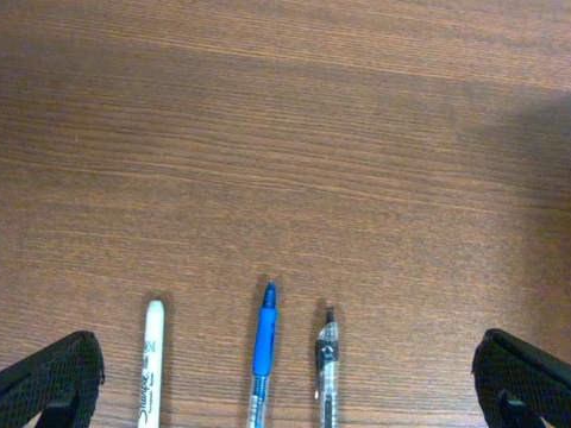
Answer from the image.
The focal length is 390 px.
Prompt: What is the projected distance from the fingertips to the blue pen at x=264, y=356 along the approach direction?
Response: 105 mm.

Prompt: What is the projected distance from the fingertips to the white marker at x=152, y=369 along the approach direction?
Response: 99 mm.

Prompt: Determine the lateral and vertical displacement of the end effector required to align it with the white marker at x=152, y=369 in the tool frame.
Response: Left by 86 mm / down by 117 mm.

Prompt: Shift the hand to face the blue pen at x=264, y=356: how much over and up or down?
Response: Left by 18 mm / down by 111 mm.

